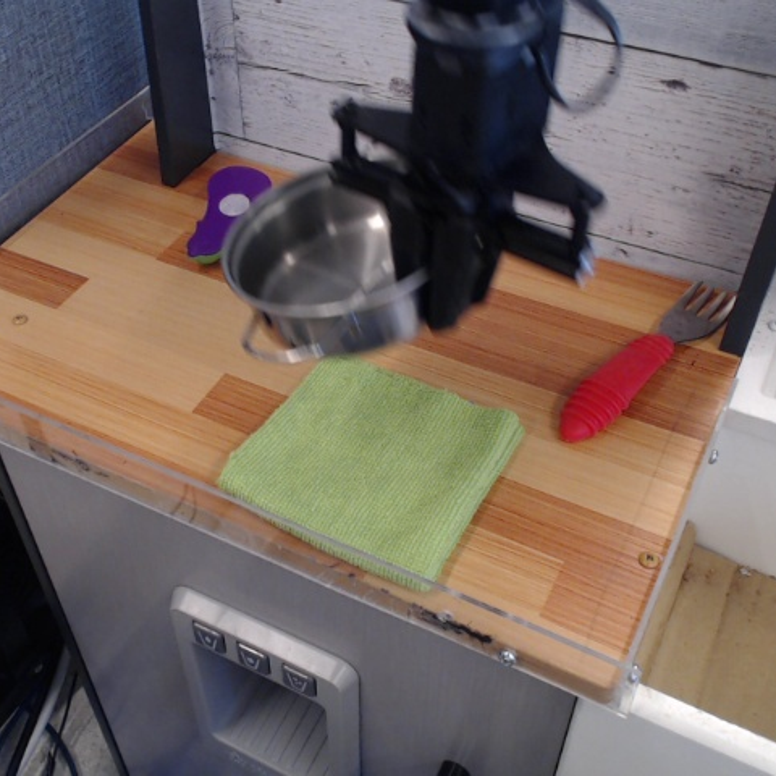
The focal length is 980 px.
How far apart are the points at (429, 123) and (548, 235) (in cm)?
5.3
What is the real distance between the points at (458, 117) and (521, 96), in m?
0.024
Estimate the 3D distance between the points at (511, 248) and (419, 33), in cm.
7.7
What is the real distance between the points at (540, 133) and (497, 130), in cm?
3.2
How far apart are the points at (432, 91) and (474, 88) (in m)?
0.016
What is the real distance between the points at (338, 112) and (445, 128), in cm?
5.0
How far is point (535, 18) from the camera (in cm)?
29.5
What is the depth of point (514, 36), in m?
0.284
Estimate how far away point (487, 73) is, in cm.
29.2
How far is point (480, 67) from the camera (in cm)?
29.2
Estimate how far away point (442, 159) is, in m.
0.319
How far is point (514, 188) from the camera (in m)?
0.309
